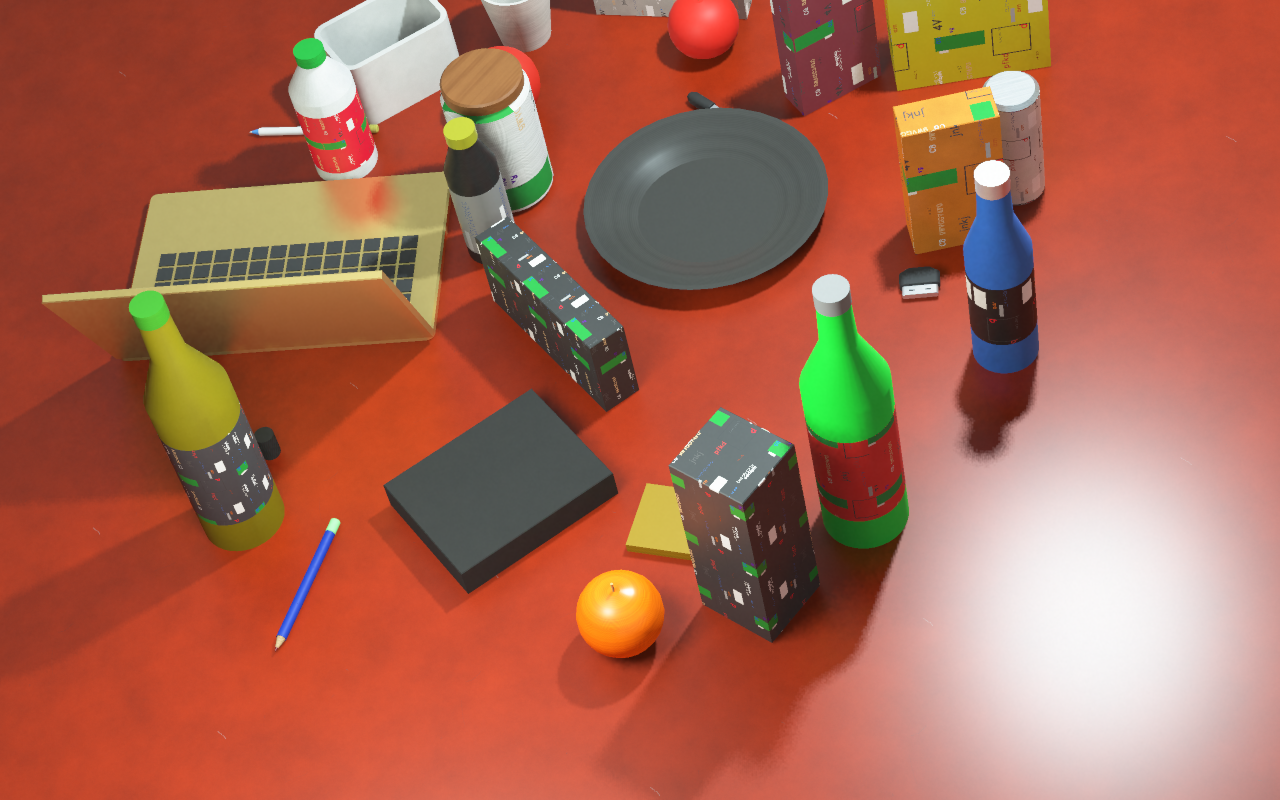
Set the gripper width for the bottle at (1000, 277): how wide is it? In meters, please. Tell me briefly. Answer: Best guess: 0.06 m.
